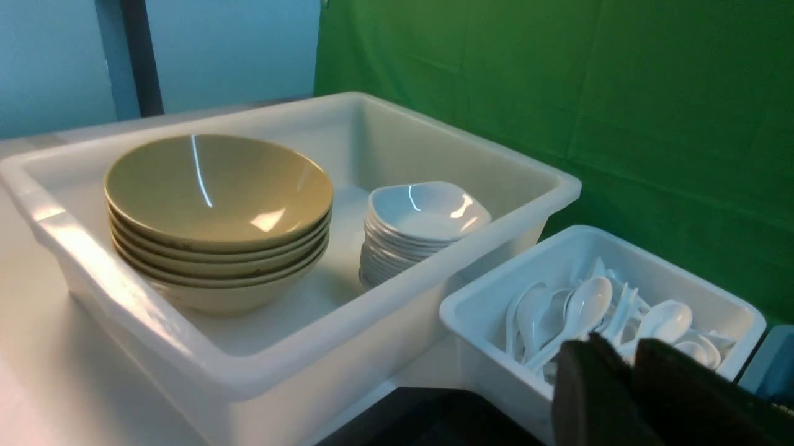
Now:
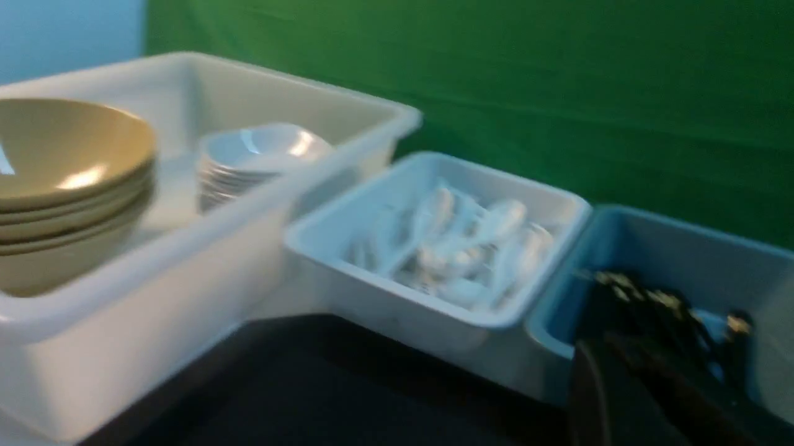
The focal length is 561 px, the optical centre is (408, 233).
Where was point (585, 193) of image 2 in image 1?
[760, 305]
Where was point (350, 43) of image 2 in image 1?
[521, 108]
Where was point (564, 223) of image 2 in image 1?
[734, 338]
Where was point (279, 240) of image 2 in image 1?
[435, 310]
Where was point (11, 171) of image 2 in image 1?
[209, 204]
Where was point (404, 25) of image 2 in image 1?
[581, 98]
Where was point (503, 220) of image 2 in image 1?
[666, 323]
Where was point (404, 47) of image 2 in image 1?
[577, 119]
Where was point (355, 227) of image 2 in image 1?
[506, 301]
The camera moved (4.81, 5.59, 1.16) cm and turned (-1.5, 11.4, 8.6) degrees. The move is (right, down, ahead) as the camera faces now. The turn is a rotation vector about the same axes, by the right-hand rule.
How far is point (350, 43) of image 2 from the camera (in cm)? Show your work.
In image 1: (521, 108)
Lens distortion: small
With the camera's turn undone = (521, 108) rotated by (1.5, -11.4, -8.6) degrees = (388, 88)
Parallax in y = 88 - 43 = 45 px
Pixels from centre = 88 - 233 = -145 px
Depth = (focal length * move down - pixels from centre * move ahead) / parallax = (561 * 5.59 - (-145) * 1.16) / 45 = (3135.99 - (-168.2)) / 45 = 3304.19 / 45 = 73.4 cm
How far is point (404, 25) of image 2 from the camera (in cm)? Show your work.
In image 1: (581, 98)
Lens distortion: small
With the camera's turn undone = (581, 98) rotated by (1.5, -11.4, -8.6) degrees = (443, 72)
Parallax in y = 72 - 25 = 47 px
Pixels from centre = 72 - 233 = -161 px
Depth = (focal length * move down - pixels from centre * move ahead) / parallax = (561 * 5.59 - (-161) * 1.16) / 47 = (3135.99 - (-186.76)) / 47 = 3322.75 / 47 = 70.7 cm
